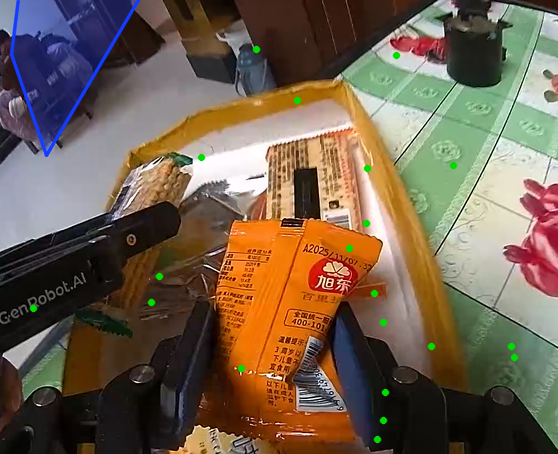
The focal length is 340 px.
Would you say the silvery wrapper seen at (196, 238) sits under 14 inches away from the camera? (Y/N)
Y.
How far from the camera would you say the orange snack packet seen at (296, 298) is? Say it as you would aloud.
Four inches.
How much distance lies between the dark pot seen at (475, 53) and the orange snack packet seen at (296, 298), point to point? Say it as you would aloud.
Eleven inches.
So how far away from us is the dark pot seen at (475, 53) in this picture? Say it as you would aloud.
Nine inches.
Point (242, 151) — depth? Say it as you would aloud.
Ten inches.
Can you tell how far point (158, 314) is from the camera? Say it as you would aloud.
Seven inches.
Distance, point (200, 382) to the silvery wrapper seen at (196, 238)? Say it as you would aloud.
Five inches.
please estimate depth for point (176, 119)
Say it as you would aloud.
Seventy-nine inches.
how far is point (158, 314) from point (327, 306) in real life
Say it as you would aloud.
Five inches.
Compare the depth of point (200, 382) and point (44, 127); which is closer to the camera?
Point (200, 382).
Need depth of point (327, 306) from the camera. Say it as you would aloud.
Four inches.
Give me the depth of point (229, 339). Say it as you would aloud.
Four inches.
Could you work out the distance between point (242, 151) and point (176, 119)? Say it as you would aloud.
Seventy-seven inches.
